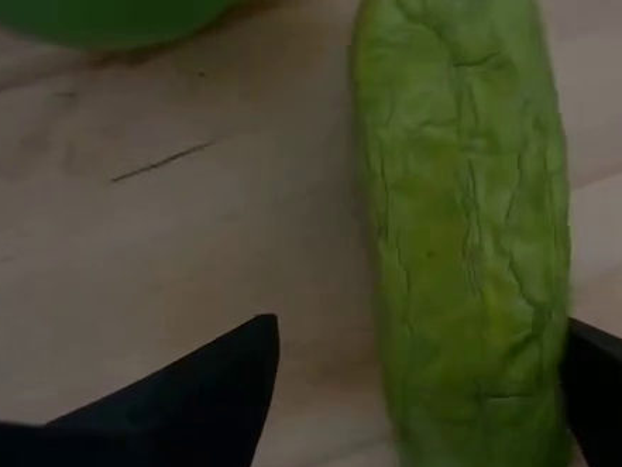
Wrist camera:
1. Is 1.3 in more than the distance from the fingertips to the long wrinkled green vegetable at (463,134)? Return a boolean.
false
